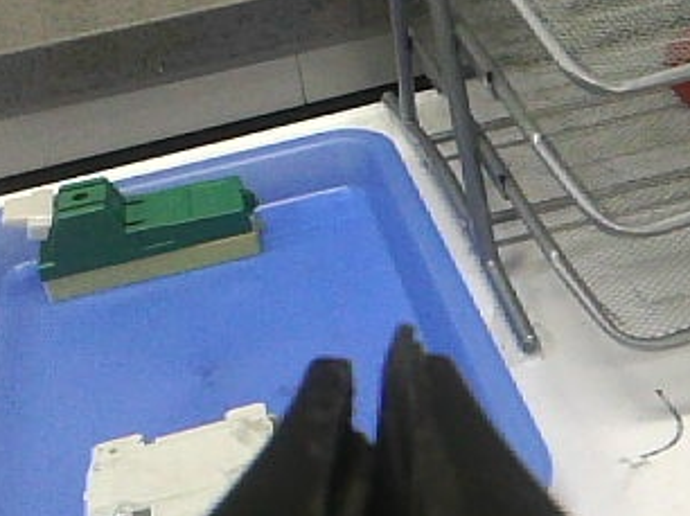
Input: For this image, determine the depth of pixel (89, 152).
Options: 729 mm | 1381 mm | 2614 mm | 4948 mm
Output: 729 mm
Input: What's the depth to pixel (127, 379)?
Options: 1308 mm | 550 mm | 2018 mm | 848 mm
Output: 550 mm
Input: camera to pixel (43, 3) distance pls
Options: 474 mm | 196 mm | 304 mm | 738 mm
Output: 738 mm
Input: What's the z-distance of pixel (305, 512) from the camera?
Options: 46 mm | 82 mm | 14 mm | 26 mm
Output: 82 mm
Input: distance from camera to pixel (294, 327)?
Options: 2797 mm | 561 mm | 1637 mm | 958 mm
Output: 561 mm
Input: Which one is less deep in the scene, pixel (443, 262) or pixel (517, 102)?
Options: pixel (517, 102) | pixel (443, 262)
Output: pixel (517, 102)
